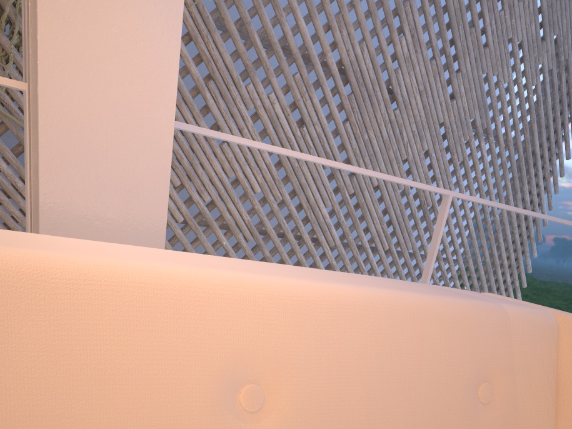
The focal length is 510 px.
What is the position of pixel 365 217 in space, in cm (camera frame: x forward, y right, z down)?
(309, 44, 2)

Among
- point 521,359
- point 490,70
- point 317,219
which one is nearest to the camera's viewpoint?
point 521,359

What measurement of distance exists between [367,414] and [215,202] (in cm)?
221

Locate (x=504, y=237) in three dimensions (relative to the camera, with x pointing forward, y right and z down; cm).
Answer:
(397, 157, 17)

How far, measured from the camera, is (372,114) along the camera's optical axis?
3013mm

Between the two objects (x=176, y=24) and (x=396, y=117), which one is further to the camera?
(x=396, y=117)

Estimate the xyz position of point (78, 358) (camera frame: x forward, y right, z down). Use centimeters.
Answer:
(28, -12, 8)

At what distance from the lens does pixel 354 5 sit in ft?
9.50

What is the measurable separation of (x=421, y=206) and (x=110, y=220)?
287 centimetres

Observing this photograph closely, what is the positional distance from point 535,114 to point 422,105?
41.5 inches

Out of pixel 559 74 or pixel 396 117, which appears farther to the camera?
pixel 559 74

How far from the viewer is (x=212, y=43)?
2477mm

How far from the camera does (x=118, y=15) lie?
0.67 m

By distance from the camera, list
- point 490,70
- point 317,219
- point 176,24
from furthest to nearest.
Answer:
point 490,70
point 317,219
point 176,24

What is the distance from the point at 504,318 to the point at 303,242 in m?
2.44

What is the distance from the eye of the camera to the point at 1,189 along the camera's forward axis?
2120 millimetres

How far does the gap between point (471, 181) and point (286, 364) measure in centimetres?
342

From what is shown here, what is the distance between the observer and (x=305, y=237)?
2.85m

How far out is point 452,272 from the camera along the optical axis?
11.8ft

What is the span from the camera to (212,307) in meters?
0.34

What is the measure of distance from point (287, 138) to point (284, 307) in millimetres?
2413

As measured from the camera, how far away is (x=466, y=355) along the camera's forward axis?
446mm

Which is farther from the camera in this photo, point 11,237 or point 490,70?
point 490,70
